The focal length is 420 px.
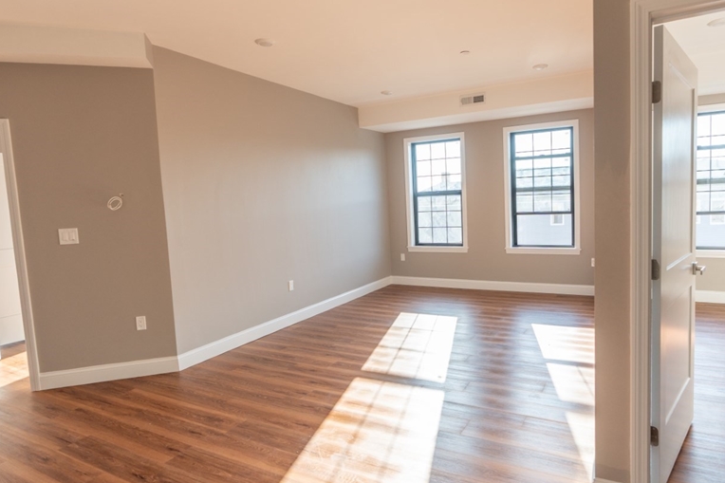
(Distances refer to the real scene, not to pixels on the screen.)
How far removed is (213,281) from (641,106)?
3.78 meters

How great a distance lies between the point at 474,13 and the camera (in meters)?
3.10

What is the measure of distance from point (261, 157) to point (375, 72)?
1.54 meters

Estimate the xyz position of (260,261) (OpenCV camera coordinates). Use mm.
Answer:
(-1072, 214, 4713)

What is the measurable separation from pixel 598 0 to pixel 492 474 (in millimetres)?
2252

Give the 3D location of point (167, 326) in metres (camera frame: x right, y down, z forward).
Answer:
(-1.68, 0.75, 3.91)

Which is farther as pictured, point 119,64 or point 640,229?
point 119,64

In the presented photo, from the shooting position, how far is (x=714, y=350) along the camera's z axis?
338 cm

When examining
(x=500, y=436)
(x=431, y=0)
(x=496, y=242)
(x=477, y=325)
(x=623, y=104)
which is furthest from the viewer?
(x=496, y=242)

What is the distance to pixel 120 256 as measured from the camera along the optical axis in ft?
12.5

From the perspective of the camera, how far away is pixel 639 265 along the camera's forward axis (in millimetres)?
1630

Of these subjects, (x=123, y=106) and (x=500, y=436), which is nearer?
(x=500, y=436)

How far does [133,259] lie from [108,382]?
1051 mm

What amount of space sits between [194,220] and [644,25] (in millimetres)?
3713

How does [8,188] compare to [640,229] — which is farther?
[8,188]

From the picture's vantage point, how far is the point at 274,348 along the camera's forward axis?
14.2 ft

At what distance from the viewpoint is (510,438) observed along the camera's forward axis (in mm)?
2397

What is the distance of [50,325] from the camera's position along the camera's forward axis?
3.75 m

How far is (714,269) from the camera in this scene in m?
4.78

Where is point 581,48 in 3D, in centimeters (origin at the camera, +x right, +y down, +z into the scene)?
(213, -186, 385)

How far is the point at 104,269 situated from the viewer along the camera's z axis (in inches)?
150

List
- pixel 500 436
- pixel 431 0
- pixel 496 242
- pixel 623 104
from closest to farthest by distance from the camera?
pixel 623 104, pixel 500 436, pixel 431 0, pixel 496 242

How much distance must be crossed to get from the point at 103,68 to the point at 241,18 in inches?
51.8
